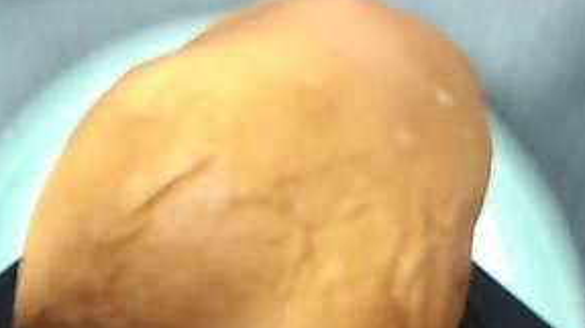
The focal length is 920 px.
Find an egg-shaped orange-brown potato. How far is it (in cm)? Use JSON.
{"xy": [245, 265], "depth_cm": 8.7}
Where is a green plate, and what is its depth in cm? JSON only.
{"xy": [522, 239], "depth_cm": 29.5}
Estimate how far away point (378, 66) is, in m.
0.105
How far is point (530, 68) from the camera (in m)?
0.328
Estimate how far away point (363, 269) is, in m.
0.089
